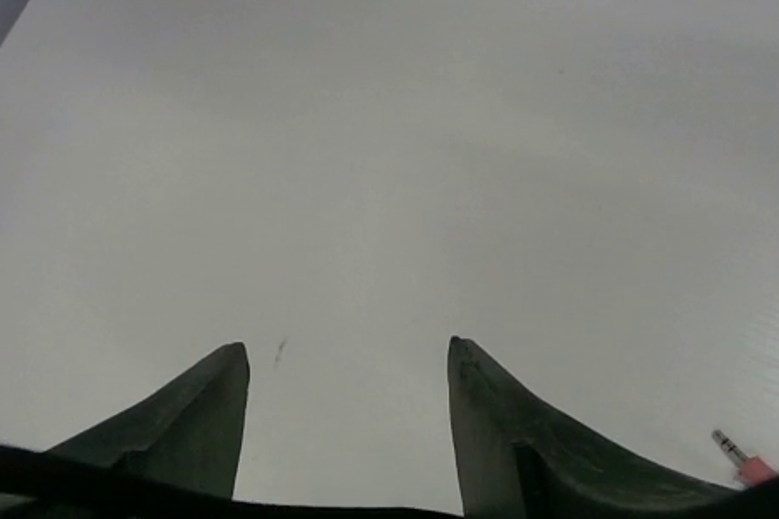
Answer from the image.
(1) Forward distance along the gripper's axis, fingertips to the pink jack plug at pixel (747, 461)?
Solution: 0.013 metres ahead.
(2) Relative to my gripper, is the pink jack plug at pixel (747, 461) on the left or the right?
Solution: Easy: right.
